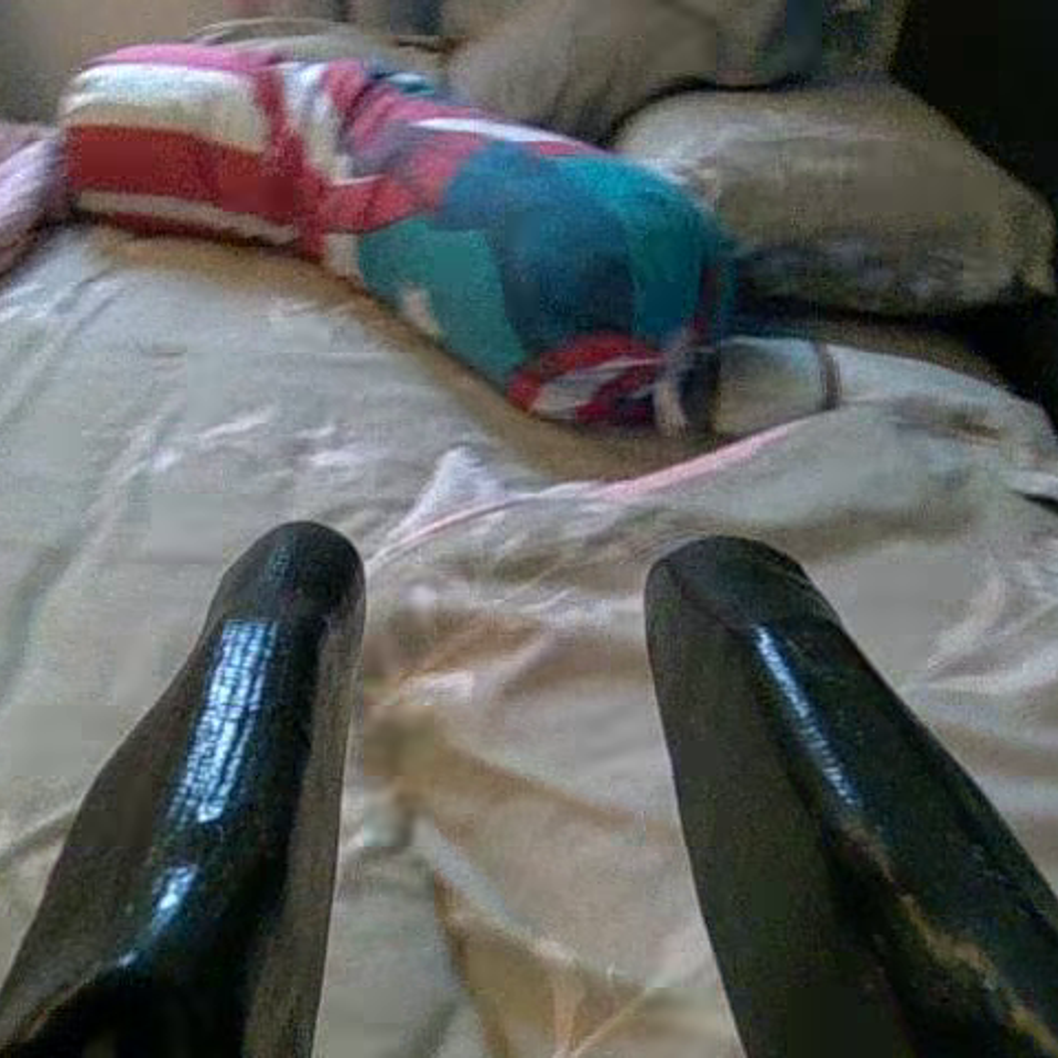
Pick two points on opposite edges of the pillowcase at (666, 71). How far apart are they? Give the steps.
Actual size ~ 39.8 cm
Edges: (450, 71), (805, 71)
Size in the image = 805 - 450 = 355 px
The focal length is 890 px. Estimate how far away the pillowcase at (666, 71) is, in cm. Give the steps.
Depth = focal length * actual size / size in the image = 890 * 39.8 / 355 = 99.8 cm
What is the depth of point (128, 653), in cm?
53.8
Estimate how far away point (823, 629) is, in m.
0.078
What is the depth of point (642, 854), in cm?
32.8
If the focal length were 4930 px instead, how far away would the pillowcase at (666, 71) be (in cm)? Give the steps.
Depth = focal length * actual size / size in the image = 4930 * 39.8 / 355 = 552.7 cm
